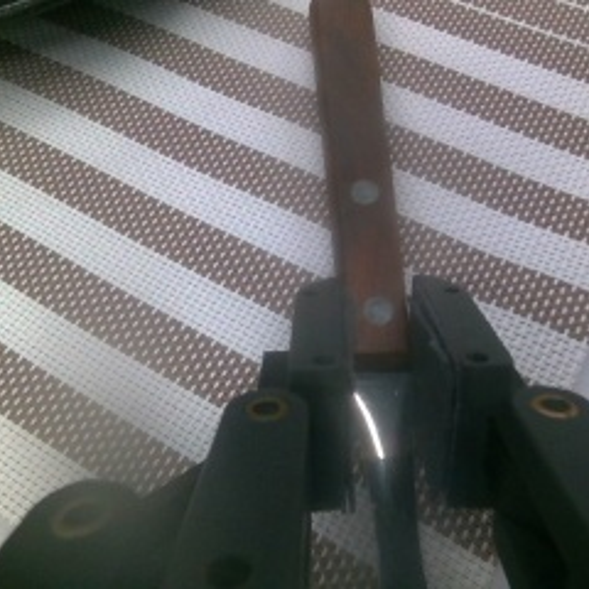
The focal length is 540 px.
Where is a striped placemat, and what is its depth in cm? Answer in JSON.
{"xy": [55, 246], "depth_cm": 12.1}
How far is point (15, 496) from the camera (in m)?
0.10
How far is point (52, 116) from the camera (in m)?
0.14
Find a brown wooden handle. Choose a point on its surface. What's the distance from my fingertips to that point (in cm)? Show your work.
Where the fingertips would meet: at (370, 325), depth ~ 11.2 cm
Brown wooden handle: at (354, 160), depth ~ 10.2 cm
Ahead = object depth - fingertip depth = 10.2 - 11.2 = -1.0 cm
Right of the fingertips ~ -0.4 cm
Down from the fingertips ~ -3.2 cm
Total distance = sqrt(ahead**2 + right**2 + down**2) = sqrt((-1.0)**2 + (-0.4)**2 + (-3.2)**2) = 3.4 cm
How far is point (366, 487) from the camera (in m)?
0.09
